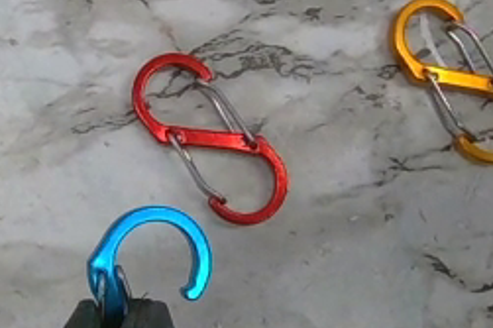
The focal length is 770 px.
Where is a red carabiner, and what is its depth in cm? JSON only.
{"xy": [238, 138], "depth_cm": 20.0}
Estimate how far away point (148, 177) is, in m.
0.203
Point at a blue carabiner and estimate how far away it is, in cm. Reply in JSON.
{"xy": [107, 289], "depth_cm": 14.4}
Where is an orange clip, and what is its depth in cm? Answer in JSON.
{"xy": [488, 85], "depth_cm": 21.0}
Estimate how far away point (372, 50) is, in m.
0.212
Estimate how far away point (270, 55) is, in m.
0.208
